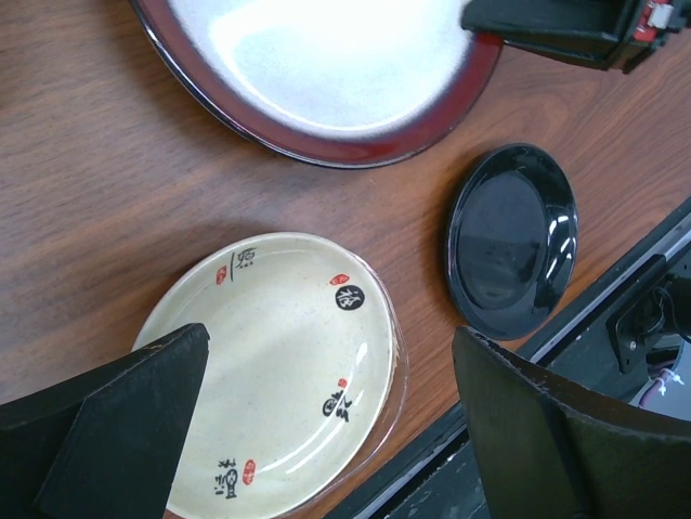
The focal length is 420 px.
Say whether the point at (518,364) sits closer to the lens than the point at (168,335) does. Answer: Yep
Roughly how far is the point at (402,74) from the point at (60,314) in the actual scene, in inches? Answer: 8.3 inches
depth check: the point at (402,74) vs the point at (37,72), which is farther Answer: The point at (402,74)
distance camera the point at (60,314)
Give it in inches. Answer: 7.6 inches
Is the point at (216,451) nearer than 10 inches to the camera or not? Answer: Yep
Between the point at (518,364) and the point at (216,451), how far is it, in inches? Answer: 6.6 inches
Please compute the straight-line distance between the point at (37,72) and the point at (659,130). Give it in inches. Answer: 21.2 inches
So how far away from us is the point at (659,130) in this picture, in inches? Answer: 17.5 inches
